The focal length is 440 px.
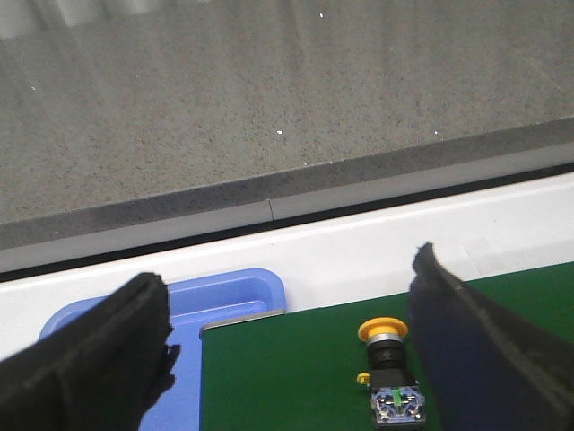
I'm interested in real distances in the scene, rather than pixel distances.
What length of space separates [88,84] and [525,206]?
698 millimetres

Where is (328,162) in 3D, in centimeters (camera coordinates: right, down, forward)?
(4.7, -3.9, 51.0)

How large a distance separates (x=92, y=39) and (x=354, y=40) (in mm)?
552

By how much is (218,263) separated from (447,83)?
1.264 feet

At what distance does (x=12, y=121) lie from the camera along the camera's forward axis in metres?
0.698

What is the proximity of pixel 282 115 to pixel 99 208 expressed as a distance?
261mm

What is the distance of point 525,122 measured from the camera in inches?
19.96

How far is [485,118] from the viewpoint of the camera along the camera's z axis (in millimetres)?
523

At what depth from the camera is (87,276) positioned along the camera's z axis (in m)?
0.560

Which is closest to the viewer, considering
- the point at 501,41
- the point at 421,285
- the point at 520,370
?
the point at 520,370

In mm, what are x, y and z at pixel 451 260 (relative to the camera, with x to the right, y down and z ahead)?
(185, 74, 498)

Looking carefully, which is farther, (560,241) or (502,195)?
(502,195)

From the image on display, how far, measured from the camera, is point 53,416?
0.212ft

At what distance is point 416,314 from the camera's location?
0.105 meters

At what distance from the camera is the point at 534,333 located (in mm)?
75

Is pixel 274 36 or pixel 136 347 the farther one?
pixel 274 36

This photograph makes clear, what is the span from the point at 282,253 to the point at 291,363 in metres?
0.191

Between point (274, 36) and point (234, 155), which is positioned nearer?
point (234, 155)

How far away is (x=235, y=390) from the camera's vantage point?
1.156ft

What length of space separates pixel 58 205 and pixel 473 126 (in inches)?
19.48

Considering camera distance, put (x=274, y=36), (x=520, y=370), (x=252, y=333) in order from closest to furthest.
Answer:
(x=520, y=370) < (x=252, y=333) < (x=274, y=36)

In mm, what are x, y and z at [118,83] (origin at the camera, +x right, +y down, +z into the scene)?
(-284, -188, 745)

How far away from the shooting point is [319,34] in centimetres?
78.5
